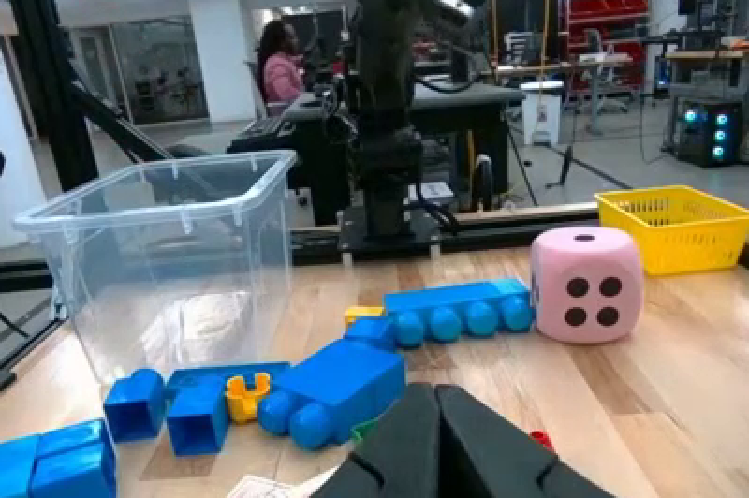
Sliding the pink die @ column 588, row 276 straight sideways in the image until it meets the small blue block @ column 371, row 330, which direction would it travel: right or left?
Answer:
left
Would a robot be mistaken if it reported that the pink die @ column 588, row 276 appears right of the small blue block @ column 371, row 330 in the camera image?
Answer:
no
